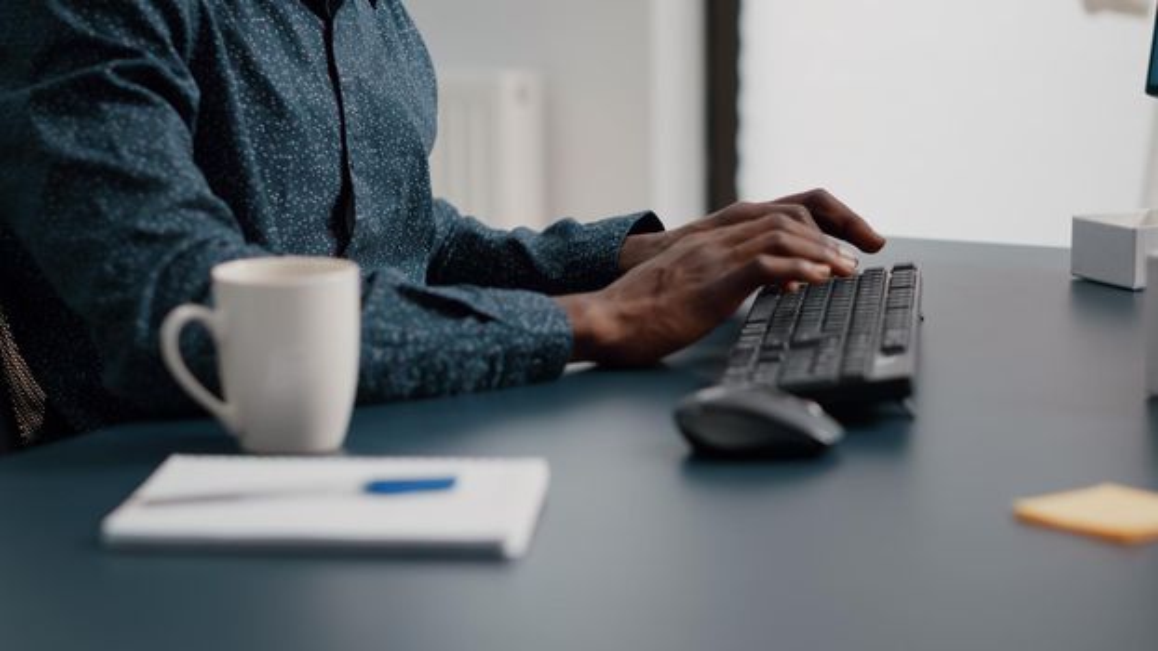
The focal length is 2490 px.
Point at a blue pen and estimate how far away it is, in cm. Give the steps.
Location: (311, 491)
Edges: (140, 503), (453, 480)
Apparent size = √((453 - 140)² + (503 - 480)²) = 314 px
True size ≈ 15.8 cm
Distance = focal length × true size / apparent size = 2490 × 15.8 / 314 = 125.3 cm
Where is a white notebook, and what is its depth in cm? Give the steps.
Location: (336, 503)
Edges: (101, 525), (540, 503)
Apparent size = √((540 - 101)² + (525 - 503)²) = 440 px
True size ≈ 21.9 cm
Distance = focal length × true size / apparent size = 2490 × 21.9 / 440 = 123.9 cm
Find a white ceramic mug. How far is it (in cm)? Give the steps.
Location: (278, 350)
Edges: (272, 257), (285, 452)
Apparent size = √((285 - 272)² + (452 - 257)²) = 195 px
True size ≈ 10.4 cm
Distance = focal length × true size / apparent size = 2490 × 10.4 / 195 = 132.8 cm
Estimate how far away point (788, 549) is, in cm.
120.9
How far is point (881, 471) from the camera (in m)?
1.323
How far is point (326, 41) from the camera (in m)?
1.726
